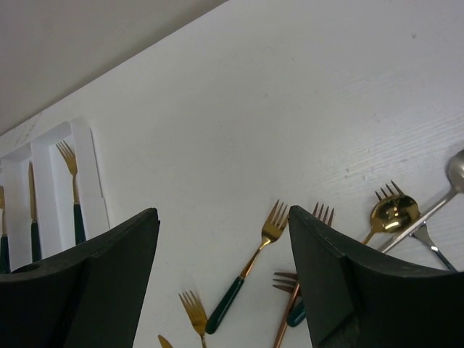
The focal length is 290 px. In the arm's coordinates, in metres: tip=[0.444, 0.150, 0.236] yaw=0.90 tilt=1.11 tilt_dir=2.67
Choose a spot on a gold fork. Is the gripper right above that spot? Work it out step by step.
Gold fork: at (276, 222)
Going straight down, the gripper lands at: (297, 223)
Gap right in the image ≈ -0.025 m
Gap up in the image ≈ 0.002 m
Image right, in the arm's axes = (cos(yaw), sin(yaw)) = (cos(0.90), sin(0.90)) = (0.622, 0.783)
Image up, in the arm's axes = (-sin(yaw), cos(yaw)) = (-0.783, 0.622)
Move = gap right × image right + gap up × image up = -0.025 × (0.622, 0.783) + 0.002 × (-0.783, 0.622) = (-0.017, -0.018) m
Target = tip + move = (0.444, 0.150) + (-0.017, -0.018) = (0.427, 0.132) m
Distance to move = √((-0.017)² + (-0.018)²) = 0.025 m
Lined up (within 0.02 m)? 0.025 ≥ 0.02, so no
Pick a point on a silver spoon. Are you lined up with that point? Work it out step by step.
Silver spoon: at (453, 168)
Going straight down, the gripper lands at: (297, 223)
Gap right in the image ≈ 0.156 m
Gap up in the image ≈ 0.048 m
Image right, in the arm's axes = (cos(yaw), sin(yaw)) = (cos(0.90), sin(0.90)) = (0.622, 0.783)
Image up, in the arm's axes = (-sin(yaw), cos(yaw)) = (-0.783, 0.622)
Move = gap right × image right + gap up × image up = 0.156 × (0.622, 0.783) + 0.048 × (-0.783, 0.622) = (0.059, 0.152) m
Target = tip + move = (0.444, 0.150) + (0.059, 0.152) = (0.503, 0.302) m
Distance to move = √(0.059² + 0.152²) = 0.163 m
Lined up (within 0.02 m)? 0.163 ≥ 0.02, so no
